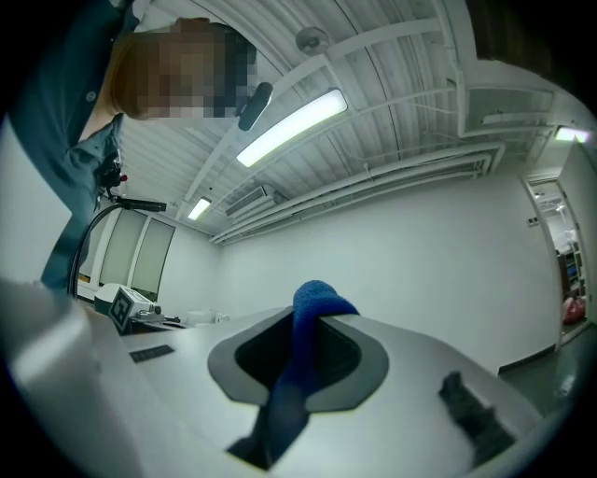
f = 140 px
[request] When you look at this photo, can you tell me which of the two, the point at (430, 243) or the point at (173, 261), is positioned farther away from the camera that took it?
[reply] The point at (173, 261).
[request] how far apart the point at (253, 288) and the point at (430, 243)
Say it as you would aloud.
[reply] Two hundred ninety-one centimetres.
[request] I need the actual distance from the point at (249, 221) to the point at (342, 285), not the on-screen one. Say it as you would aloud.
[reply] Two hundred one centimetres.
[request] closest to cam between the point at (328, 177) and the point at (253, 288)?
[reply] The point at (328, 177).
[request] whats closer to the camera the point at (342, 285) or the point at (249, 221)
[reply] The point at (342, 285).
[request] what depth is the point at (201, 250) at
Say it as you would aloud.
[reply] Three hundred sixty-two centimetres.
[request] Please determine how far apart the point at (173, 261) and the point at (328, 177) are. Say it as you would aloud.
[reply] Four hundred twenty-three centimetres.
